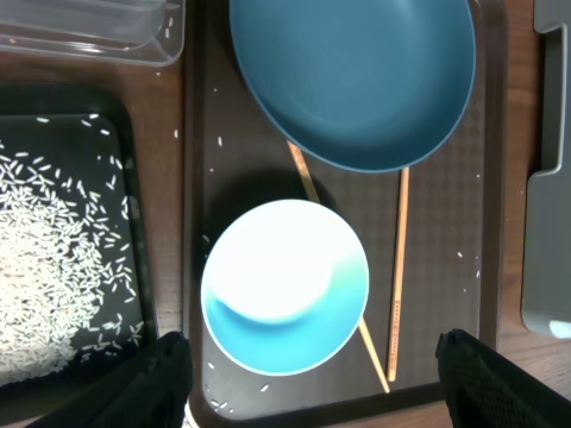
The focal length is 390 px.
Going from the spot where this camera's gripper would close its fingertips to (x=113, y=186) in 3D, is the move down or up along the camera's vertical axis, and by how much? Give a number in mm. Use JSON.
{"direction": "up", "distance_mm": 53}

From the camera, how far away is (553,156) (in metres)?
0.371

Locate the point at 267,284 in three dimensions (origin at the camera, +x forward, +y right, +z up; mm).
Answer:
(302, -14, -55)

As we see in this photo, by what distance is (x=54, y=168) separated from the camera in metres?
0.257

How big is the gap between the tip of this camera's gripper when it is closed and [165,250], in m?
0.208

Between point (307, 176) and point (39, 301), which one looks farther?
point (307, 176)

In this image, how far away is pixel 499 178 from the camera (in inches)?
14.69

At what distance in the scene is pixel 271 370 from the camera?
26.6 cm

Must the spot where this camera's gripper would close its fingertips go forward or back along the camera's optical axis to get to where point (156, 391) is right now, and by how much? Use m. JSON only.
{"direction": "back", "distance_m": 0.017}

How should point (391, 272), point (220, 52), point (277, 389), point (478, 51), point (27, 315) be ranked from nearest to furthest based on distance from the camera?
1. point (27, 315)
2. point (220, 52)
3. point (277, 389)
4. point (391, 272)
5. point (478, 51)

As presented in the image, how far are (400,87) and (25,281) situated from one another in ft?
1.034

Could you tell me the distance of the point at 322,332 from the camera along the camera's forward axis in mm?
290

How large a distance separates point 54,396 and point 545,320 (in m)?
0.426

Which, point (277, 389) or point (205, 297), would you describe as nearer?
point (205, 297)

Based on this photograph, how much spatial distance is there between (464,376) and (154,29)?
28.0 centimetres

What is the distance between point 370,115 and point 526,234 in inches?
8.77

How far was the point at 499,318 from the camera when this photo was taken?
0.370 m

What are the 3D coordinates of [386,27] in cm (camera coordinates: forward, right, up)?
(32.8, 8.7, 16.1)

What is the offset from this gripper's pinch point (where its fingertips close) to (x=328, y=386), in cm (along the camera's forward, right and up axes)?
(22.9, 3.1, -11.3)

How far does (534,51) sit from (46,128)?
1.498 feet

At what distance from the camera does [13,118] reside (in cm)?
24.9

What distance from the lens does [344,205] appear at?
12.76 inches

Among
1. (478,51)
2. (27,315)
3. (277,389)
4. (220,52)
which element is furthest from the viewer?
(478,51)

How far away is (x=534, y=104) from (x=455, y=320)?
0.810ft

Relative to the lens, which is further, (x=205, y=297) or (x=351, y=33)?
(x=351, y=33)

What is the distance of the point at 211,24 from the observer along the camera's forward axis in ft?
0.936

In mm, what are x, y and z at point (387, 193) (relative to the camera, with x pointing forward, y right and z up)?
(338, 90, 18)
